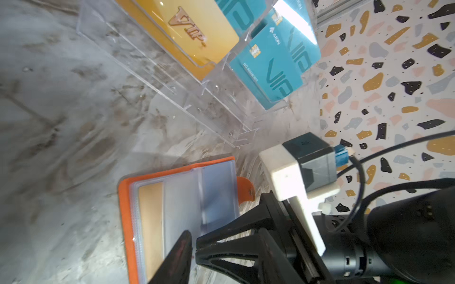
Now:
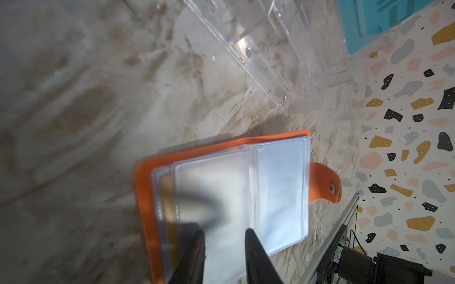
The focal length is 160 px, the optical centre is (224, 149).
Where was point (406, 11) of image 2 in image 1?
[288, 89]
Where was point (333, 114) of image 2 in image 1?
hidden
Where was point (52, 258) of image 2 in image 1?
[75, 224]
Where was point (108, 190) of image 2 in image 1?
[107, 190]
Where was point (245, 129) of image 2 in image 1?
[198, 157]
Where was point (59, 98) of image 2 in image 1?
[89, 144]
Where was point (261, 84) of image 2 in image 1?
[210, 128]
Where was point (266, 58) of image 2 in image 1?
[214, 112]
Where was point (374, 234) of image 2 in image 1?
hidden
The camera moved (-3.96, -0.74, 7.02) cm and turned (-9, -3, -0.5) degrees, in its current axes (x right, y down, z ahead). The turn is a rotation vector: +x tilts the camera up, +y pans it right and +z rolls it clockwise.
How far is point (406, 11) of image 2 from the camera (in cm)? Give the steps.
Match in image 1: (288, 89)
Lens distortion: small, but non-square pixels can throw off triangulation
Depth by eye ≈ 11.7 cm
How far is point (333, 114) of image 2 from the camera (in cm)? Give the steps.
Match in image 1: hidden, so can't triangulate
Depth by eye ≈ 28.7 cm
